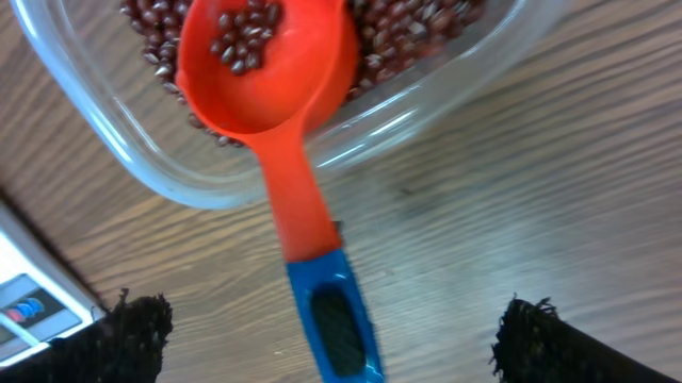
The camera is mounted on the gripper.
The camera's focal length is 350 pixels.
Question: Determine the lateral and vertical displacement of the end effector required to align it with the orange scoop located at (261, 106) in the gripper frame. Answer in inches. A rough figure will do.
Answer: 1 inch left, 2 inches up

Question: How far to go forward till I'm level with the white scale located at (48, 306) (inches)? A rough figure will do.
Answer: Roughly 5 inches

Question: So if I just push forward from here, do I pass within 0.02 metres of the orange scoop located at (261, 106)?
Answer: No

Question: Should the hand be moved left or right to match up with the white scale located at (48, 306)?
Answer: Left

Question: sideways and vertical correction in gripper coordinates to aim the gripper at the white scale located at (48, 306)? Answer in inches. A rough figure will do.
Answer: 9 inches left and 5 inches down

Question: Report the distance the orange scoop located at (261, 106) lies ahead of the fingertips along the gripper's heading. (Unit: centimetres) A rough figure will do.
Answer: Roughly 6 centimetres

